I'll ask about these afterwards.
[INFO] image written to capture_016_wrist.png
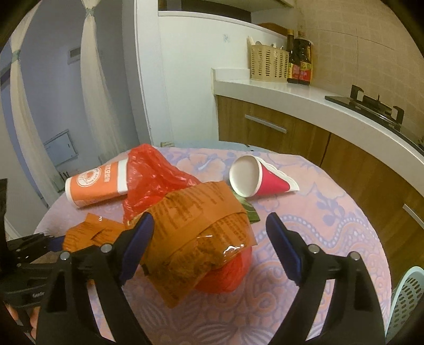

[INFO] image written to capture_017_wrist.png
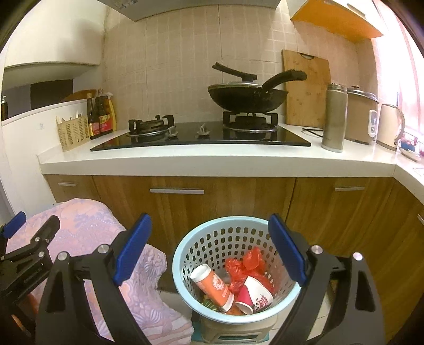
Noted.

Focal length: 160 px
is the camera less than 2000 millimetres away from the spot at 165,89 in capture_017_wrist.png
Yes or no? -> yes
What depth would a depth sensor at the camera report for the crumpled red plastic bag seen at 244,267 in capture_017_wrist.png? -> 358 millimetres
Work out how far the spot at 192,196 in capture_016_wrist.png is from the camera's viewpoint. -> 126 millimetres
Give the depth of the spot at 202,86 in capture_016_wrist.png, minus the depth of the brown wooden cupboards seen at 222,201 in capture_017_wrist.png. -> 69 millimetres
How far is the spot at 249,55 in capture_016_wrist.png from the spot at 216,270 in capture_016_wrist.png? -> 682 millimetres
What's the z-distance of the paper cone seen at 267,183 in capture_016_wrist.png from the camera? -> 178 millimetres
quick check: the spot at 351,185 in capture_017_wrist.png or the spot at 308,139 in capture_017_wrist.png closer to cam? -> the spot at 351,185 in capture_017_wrist.png
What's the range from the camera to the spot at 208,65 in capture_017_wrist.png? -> 745 millimetres
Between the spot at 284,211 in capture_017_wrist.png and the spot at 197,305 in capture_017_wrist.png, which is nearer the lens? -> the spot at 197,305 in capture_017_wrist.png
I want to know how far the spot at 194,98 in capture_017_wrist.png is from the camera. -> 834 millimetres
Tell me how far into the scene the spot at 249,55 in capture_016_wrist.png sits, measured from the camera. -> 504 millimetres
